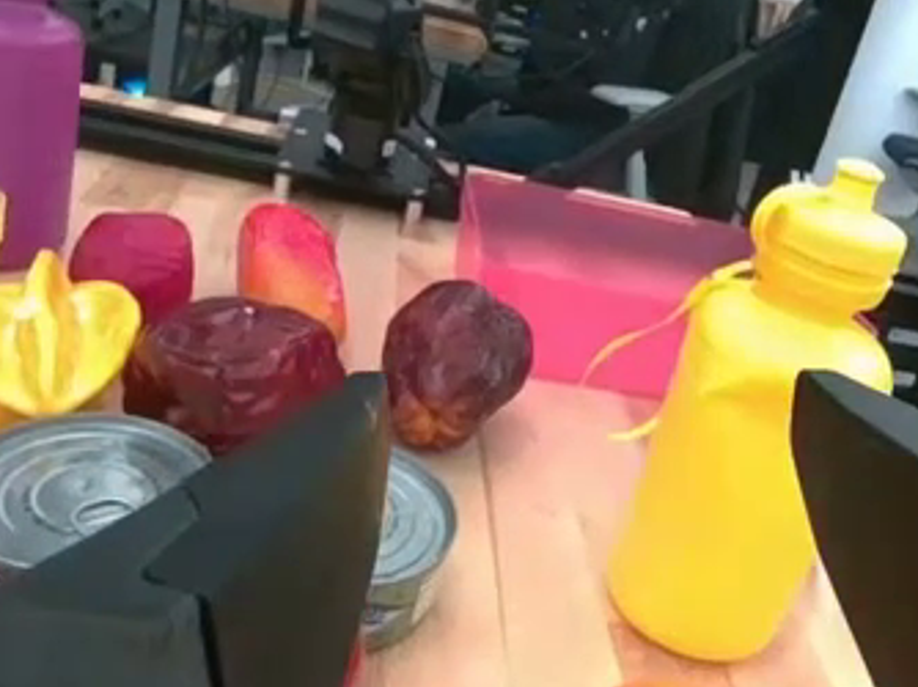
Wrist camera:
Which way, left or right in the image, would the red fruit at pixel x=289, y=276 be shoved if the purple bottle at pixel x=4, y=45 were pushed straight into it?
right

Suppose the red fruit at pixel x=289, y=276 gets packed so it sits right over the purple bottle at pixel x=4, y=45. In the photo, does the red fruit at pixel x=289, y=276 move right or left?
left

